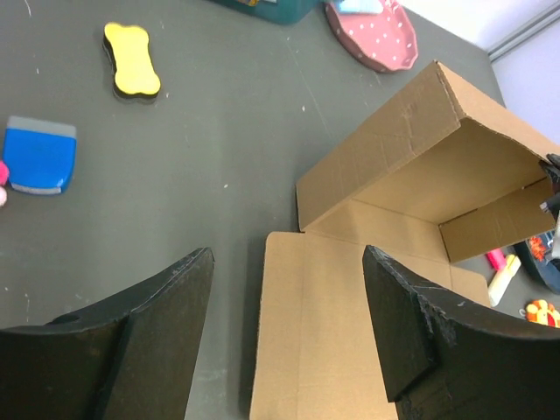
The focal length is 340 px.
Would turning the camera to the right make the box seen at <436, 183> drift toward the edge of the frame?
No.
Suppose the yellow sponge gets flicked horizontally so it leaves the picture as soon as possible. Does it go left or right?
Left.
